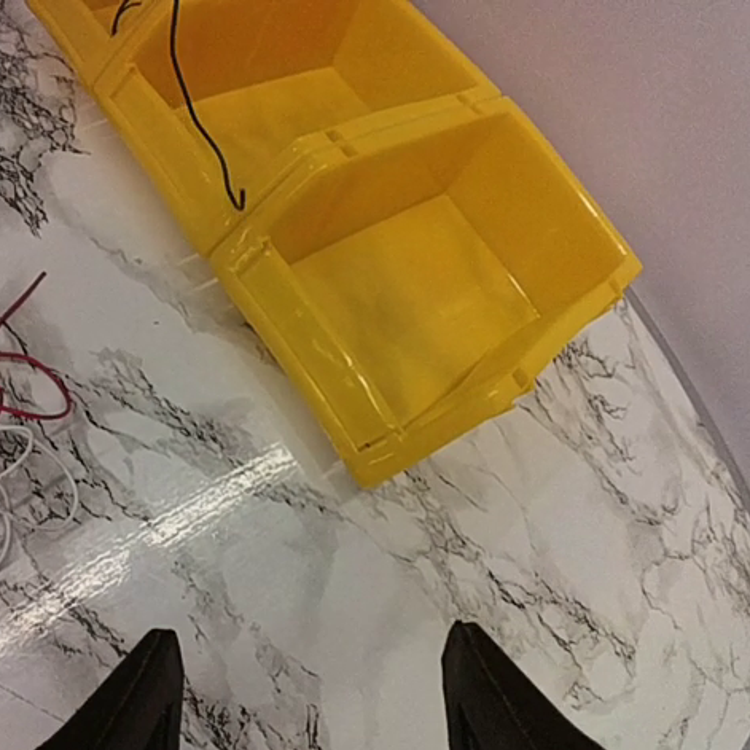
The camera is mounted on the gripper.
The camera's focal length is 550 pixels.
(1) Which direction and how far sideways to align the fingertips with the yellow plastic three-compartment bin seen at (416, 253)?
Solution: 59 mm right.
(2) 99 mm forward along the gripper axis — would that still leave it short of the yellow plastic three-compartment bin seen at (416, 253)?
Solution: yes
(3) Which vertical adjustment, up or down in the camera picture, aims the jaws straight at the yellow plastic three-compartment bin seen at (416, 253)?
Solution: Up, in the camera frame.
